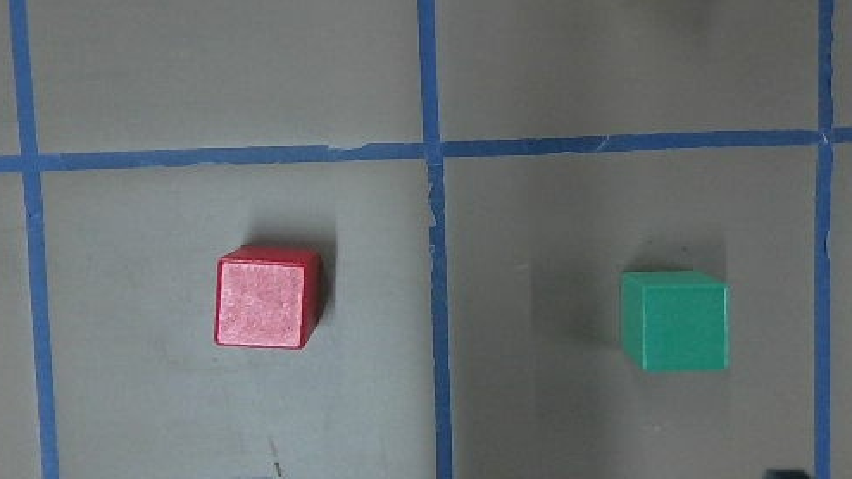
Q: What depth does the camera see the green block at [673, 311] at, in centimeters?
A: 44.8 cm
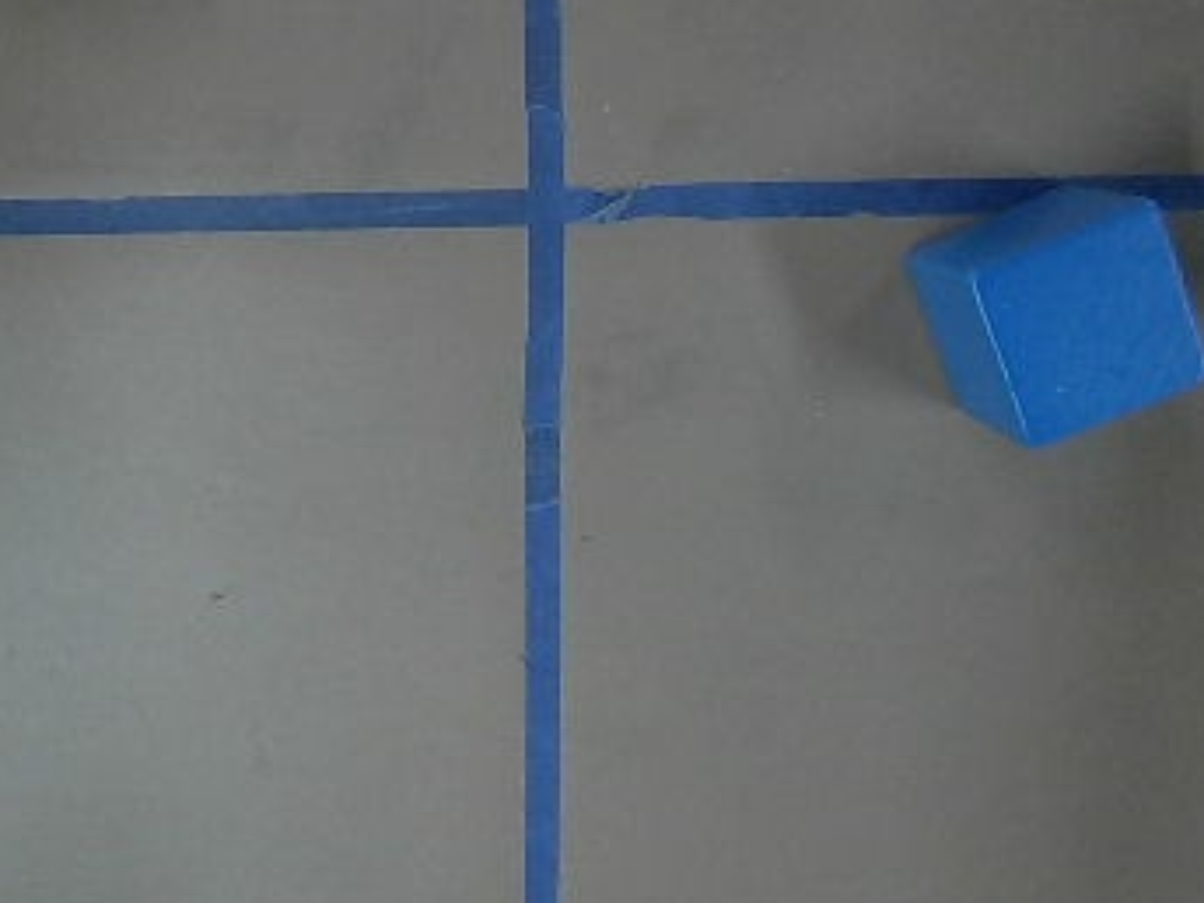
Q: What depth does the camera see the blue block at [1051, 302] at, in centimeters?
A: 39.6 cm
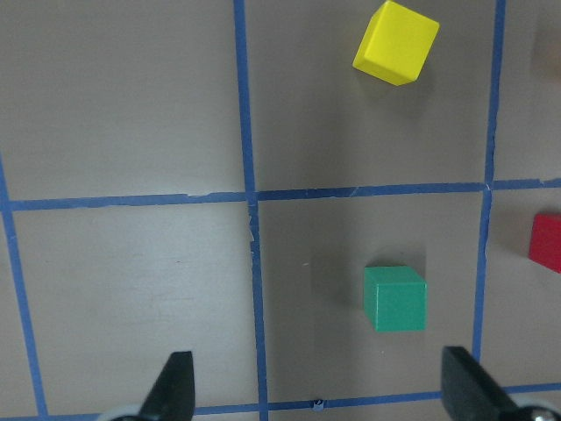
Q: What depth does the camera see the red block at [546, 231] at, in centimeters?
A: 41.1 cm
